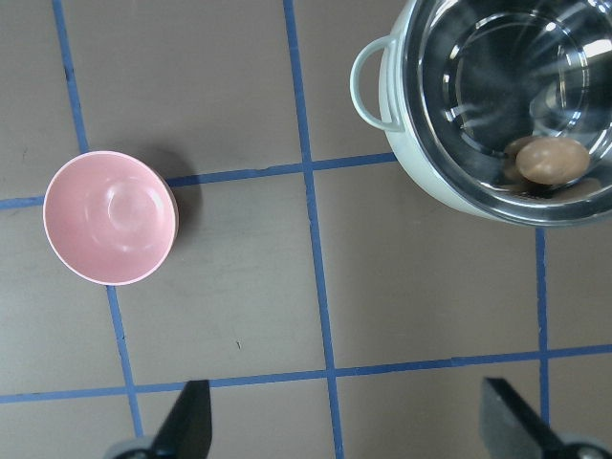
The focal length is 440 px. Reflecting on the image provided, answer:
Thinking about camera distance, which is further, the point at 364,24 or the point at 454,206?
the point at 364,24

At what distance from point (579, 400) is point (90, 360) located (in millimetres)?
571

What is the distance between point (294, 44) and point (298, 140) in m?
0.097

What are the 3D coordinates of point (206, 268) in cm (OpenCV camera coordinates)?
(-11.7, 4.5, 49.9)

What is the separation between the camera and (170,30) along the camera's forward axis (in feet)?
1.508

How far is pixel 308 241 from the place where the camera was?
1.602 feet

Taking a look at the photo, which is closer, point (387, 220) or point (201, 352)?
point (387, 220)

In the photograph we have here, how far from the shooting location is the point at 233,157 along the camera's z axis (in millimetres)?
478

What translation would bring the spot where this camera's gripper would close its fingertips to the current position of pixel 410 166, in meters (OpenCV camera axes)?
(0.075, -0.112, 0.221)

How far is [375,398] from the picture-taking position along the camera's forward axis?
51.4cm

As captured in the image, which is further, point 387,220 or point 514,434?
point 387,220

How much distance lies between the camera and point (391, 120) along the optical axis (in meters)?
0.360

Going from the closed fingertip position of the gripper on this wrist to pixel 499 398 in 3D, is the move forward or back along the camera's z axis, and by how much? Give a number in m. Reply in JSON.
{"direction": "back", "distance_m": 0.029}

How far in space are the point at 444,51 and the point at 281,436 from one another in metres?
0.456

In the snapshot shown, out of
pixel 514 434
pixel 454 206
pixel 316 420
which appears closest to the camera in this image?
pixel 514 434

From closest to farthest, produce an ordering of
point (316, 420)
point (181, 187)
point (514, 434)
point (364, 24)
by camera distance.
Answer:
1. point (514, 434)
2. point (364, 24)
3. point (181, 187)
4. point (316, 420)

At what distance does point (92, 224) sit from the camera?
0.480m

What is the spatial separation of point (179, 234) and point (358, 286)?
20.8cm

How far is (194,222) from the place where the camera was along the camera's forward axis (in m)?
0.491

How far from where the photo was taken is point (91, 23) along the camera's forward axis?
1.518ft

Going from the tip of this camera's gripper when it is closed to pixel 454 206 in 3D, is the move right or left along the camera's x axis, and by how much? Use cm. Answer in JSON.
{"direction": "right", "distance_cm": 11.5}

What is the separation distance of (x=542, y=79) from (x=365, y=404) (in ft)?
1.285

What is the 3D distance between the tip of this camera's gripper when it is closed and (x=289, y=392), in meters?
0.384

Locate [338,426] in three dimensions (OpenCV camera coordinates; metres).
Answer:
(0.033, 0.233, 0.523)

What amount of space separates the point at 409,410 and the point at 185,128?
1.338 feet

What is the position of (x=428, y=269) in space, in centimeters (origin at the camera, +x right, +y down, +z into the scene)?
(13.0, 4.5, 48.6)

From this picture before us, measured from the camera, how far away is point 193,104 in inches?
18.54
